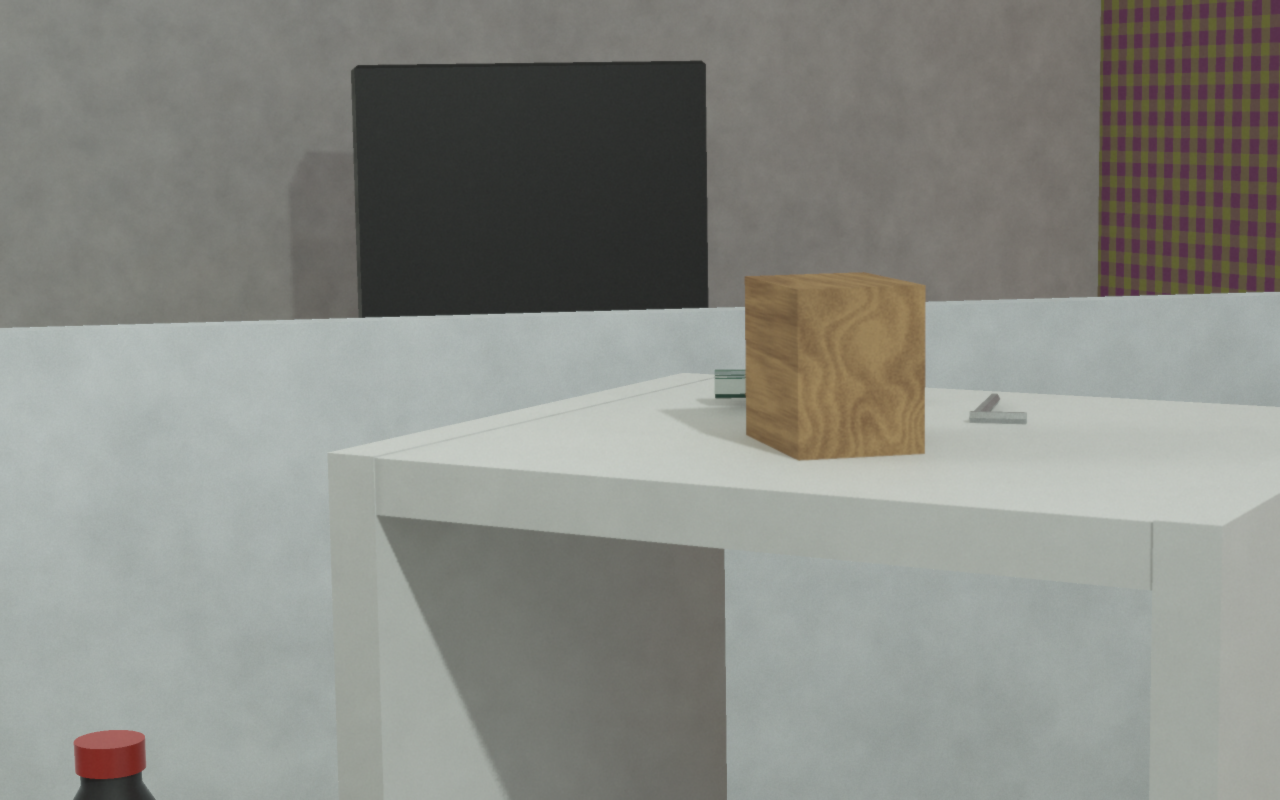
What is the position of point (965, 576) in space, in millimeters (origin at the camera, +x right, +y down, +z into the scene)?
(178, 97, 1257)

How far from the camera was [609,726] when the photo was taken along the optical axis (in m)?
0.81

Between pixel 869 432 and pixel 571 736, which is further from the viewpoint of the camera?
pixel 571 736

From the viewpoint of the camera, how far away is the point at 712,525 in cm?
62.3

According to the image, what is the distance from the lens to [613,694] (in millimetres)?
807

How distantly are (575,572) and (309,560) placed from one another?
1.477 feet

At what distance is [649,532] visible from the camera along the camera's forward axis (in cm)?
63.4

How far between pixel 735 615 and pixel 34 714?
372 mm

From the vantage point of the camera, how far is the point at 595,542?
79.1cm

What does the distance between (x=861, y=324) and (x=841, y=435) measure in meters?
0.03

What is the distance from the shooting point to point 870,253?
374.3 cm

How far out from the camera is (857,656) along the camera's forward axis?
125.4cm

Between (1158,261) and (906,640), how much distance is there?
8.679 feet

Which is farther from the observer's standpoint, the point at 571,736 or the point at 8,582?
the point at 8,582

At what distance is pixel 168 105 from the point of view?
3.24m

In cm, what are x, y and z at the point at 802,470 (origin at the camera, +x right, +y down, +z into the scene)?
(4.6, 2.0, 64.5)

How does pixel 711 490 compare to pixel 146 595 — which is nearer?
pixel 711 490
